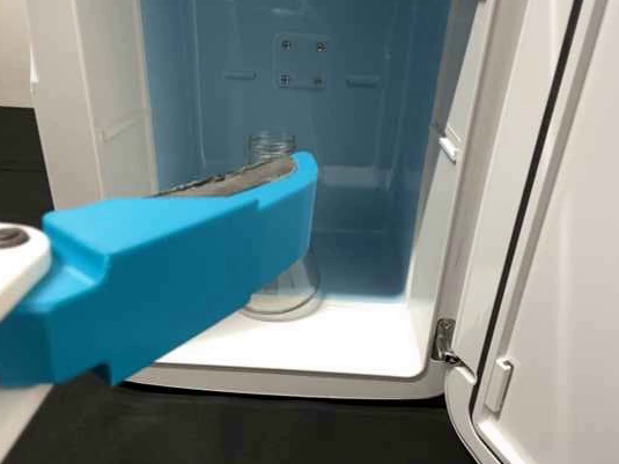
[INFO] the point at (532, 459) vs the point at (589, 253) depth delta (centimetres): 4.3
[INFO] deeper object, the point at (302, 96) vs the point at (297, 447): point at (302, 96)
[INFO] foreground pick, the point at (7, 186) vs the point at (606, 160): point at (606, 160)
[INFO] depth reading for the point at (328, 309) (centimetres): 41.4
